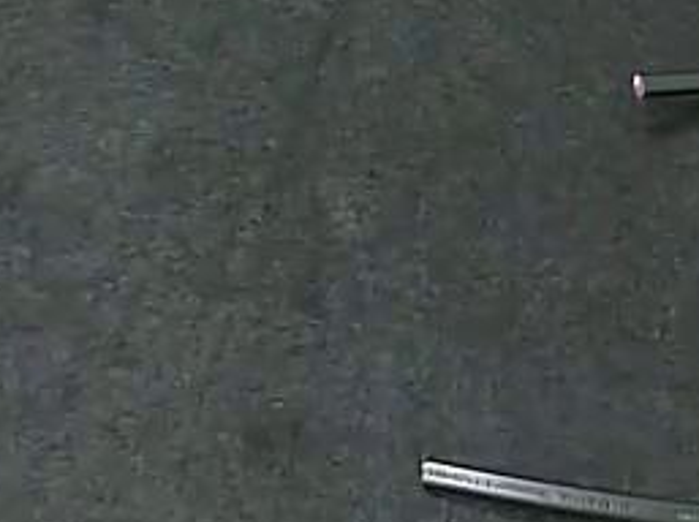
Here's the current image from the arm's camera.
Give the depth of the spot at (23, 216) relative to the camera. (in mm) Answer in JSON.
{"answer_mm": 255}
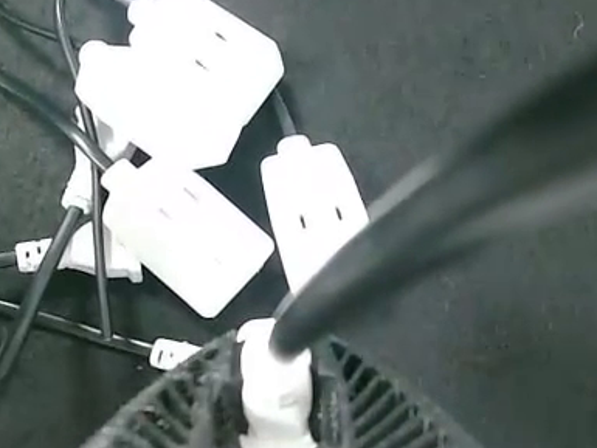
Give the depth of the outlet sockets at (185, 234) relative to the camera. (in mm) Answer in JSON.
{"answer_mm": 219}
